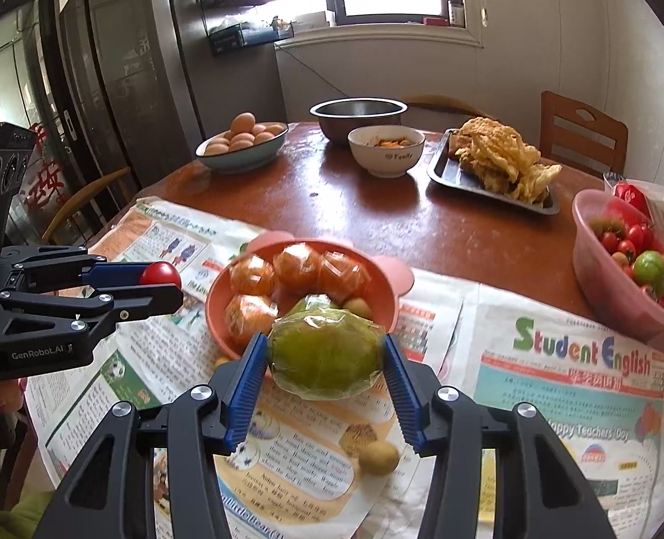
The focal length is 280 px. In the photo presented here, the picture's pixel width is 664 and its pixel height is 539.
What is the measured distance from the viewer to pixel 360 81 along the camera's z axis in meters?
1.028

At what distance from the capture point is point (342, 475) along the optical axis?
141 millimetres

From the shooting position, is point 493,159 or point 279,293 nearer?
point 279,293

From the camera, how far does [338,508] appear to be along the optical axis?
4.89 inches

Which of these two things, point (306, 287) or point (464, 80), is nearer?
point (306, 287)

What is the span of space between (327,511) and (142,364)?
0.201m

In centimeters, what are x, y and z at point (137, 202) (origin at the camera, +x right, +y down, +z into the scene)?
(-37.1, -13.0, 43.0)

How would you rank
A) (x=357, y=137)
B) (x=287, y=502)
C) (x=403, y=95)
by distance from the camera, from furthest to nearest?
1. (x=403, y=95)
2. (x=357, y=137)
3. (x=287, y=502)

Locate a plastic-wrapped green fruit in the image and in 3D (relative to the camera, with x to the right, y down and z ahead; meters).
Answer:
[326,355], at (-0.002, 0.032, 0.102)

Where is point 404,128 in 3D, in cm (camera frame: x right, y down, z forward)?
(12.0, -23.2, 41.1)

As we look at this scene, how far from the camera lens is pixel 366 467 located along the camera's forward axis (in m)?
0.133

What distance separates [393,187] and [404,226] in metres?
0.093

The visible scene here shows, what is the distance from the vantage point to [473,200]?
1.116 feet

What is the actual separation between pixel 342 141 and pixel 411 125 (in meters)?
0.796

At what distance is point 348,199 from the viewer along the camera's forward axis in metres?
0.363

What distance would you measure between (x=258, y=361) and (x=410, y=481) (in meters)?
0.127

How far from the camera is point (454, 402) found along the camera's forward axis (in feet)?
0.236

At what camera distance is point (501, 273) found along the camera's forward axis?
246 millimetres
